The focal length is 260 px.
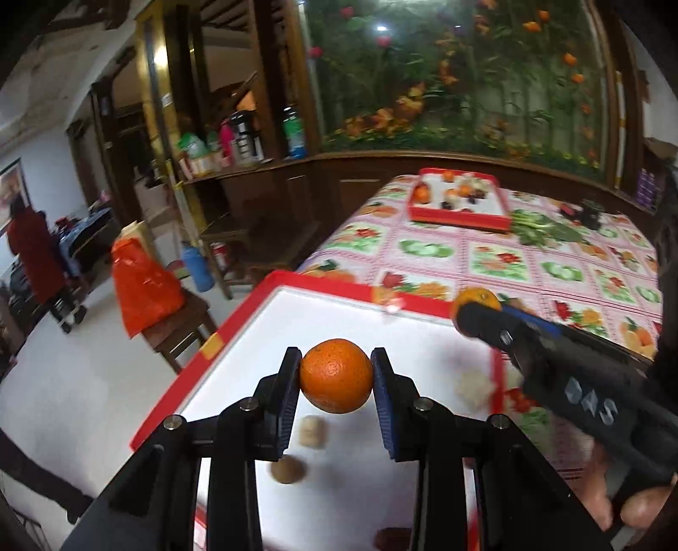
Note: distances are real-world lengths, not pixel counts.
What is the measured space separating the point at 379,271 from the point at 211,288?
5.522ft

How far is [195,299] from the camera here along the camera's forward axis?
32.89 inches

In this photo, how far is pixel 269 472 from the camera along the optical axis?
142mm

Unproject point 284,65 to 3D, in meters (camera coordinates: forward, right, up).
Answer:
(1.189, -0.324, 1.407)

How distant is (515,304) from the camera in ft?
0.82

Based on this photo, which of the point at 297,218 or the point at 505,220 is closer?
the point at 505,220

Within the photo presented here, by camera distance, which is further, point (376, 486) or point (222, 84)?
point (222, 84)

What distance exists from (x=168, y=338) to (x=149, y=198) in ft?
13.86

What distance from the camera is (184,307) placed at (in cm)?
80.8

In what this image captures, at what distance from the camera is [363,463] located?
15.6 centimetres

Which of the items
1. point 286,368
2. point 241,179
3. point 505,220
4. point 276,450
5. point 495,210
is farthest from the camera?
point 241,179

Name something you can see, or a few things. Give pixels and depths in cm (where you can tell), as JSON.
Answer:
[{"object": "flower mural", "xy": [458, 72]}, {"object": "orange plastic bag", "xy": [142, 284], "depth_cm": 67.8}]

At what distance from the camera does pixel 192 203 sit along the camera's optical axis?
174.4 centimetres

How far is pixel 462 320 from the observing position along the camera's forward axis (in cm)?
13.0

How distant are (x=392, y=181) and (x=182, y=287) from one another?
2.543 ft

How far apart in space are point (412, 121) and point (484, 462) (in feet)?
4.71

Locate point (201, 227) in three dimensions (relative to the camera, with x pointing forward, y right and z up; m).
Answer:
(1.868, -1.085, 0.480)

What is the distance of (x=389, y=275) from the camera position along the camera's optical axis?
0.35 meters
